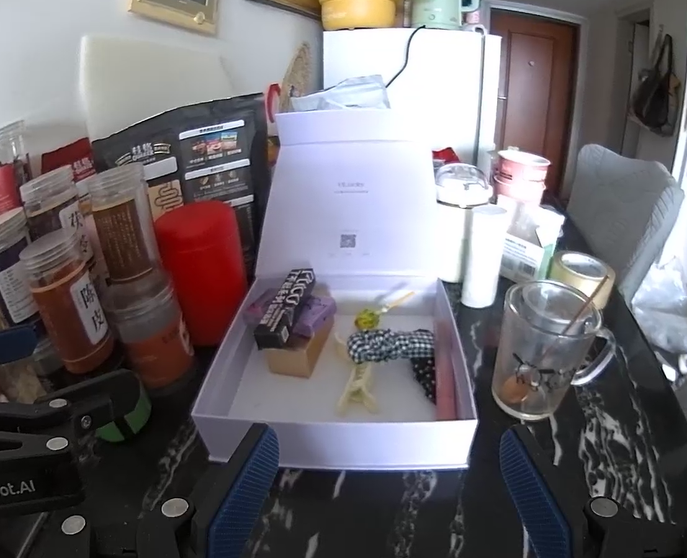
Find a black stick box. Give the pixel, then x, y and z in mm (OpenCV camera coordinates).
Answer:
[285,310], at (-55, 29, 358)

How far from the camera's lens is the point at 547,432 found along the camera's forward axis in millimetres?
296

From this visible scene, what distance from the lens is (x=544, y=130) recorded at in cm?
332.0

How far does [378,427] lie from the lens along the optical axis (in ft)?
0.844

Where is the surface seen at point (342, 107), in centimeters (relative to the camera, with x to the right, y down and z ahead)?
(-0.9, -30.7, 63.5)

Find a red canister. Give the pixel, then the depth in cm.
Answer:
(199, 269), 38.9 cm

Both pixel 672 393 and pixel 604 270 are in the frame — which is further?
pixel 604 270

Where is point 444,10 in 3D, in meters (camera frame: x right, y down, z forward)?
(0.255, -0.786, 0.879)

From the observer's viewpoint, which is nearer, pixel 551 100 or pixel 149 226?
pixel 149 226

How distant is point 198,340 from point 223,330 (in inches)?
1.36

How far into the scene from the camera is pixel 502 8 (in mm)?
2776

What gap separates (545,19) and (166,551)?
4282mm

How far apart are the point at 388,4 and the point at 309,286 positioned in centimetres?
96.1

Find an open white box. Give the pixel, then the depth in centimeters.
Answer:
(335,446), 27.1 centimeters

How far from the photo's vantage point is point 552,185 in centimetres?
355.0

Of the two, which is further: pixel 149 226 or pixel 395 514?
pixel 149 226

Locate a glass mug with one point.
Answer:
(540,362)

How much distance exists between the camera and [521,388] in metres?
0.295

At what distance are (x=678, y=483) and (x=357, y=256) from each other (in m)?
0.434

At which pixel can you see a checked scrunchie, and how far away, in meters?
(386, 343), 0.361 meters

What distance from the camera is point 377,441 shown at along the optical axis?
0.264m

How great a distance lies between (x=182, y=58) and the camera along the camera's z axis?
565mm
